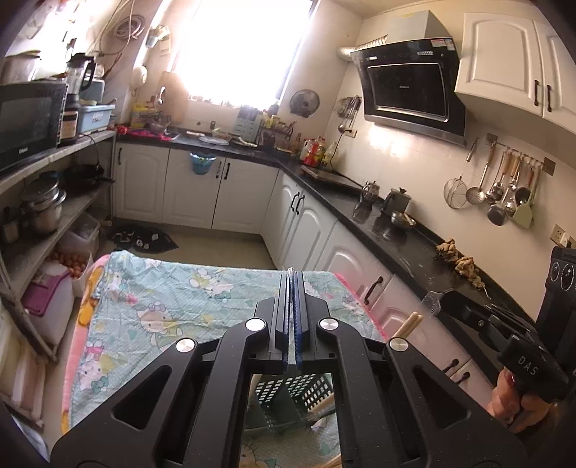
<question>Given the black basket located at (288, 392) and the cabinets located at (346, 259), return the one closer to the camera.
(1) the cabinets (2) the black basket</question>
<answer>2</answer>
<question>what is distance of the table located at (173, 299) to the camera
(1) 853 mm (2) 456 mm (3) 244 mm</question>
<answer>2</answer>
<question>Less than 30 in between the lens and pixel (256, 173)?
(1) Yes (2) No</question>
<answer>2</answer>
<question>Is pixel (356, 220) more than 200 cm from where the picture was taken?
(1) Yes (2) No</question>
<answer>2</answer>
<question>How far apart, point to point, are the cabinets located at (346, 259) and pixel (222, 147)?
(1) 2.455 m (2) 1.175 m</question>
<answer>2</answer>
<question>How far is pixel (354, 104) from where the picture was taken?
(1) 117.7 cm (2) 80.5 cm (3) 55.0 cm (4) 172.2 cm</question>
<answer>4</answer>
